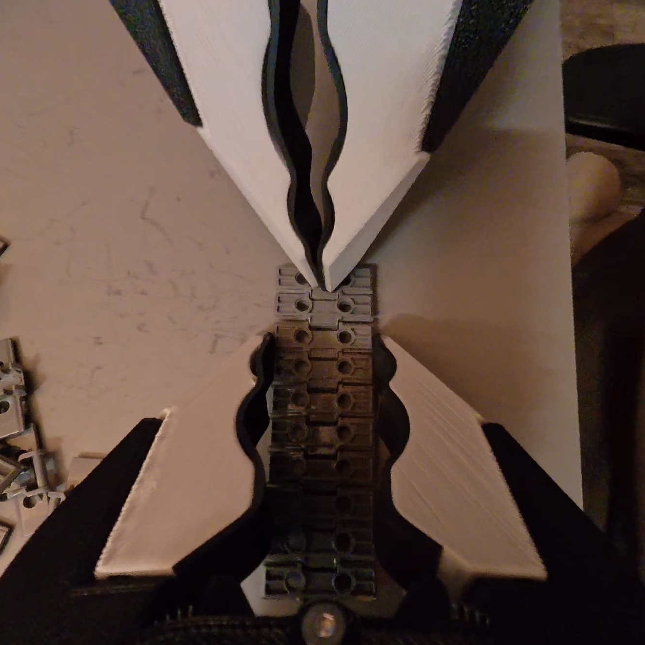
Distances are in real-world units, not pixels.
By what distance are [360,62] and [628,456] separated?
5.69 inches

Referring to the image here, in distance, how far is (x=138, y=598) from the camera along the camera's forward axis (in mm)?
54

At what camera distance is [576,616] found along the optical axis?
1.99 inches

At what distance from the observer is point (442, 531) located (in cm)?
6.3

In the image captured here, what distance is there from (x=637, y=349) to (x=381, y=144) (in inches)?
4.71

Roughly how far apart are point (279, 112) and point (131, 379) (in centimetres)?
10.6

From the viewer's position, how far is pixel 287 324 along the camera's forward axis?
154 mm

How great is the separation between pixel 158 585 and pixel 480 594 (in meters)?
0.05

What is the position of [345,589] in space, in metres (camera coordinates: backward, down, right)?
(-0.119, 0.090, 0.008)

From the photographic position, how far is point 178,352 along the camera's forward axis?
15.4 cm

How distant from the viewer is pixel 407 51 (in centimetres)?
8.6

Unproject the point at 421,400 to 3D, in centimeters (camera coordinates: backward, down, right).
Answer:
(-9.8, 2.1, 2.5)

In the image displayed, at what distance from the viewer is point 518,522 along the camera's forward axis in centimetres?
6.5

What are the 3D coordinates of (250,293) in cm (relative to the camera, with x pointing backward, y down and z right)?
(-16.3, -0.9, -2.9)

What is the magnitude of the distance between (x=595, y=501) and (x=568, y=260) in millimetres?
98

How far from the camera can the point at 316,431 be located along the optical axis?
0.14 meters

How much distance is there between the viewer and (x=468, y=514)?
2.62 inches
